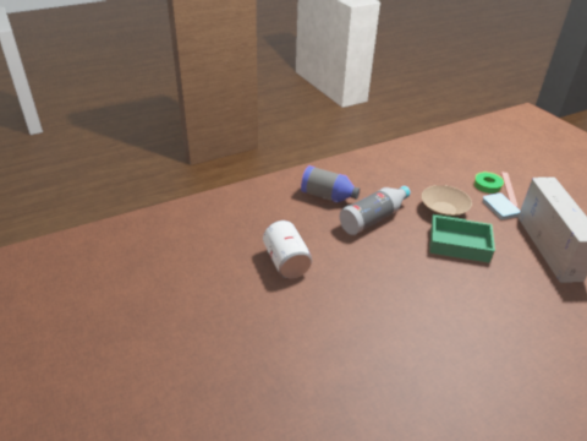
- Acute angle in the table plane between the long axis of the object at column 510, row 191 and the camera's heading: 7 deg
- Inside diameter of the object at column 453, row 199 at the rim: 11 cm
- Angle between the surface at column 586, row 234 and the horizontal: 1 deg
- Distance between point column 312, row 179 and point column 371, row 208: 17 cm
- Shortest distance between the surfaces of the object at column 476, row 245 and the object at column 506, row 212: 8 cm
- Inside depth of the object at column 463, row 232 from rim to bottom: 3 cm
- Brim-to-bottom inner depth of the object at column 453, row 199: 3 cm
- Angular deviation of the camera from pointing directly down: 51 deg
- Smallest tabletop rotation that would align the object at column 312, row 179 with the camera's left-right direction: 26 deg
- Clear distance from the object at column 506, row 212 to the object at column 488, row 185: 2 cm
